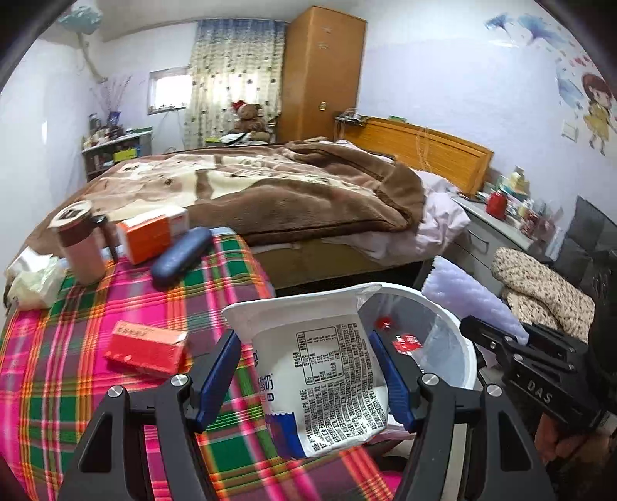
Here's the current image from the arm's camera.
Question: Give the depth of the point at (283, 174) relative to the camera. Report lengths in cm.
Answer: 103.8

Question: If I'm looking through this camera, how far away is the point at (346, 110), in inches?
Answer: 71.4

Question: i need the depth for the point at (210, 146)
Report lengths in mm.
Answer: 2061

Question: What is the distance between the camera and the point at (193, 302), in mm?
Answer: 310

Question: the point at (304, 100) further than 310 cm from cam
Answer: nope

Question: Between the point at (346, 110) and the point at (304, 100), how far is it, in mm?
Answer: 416

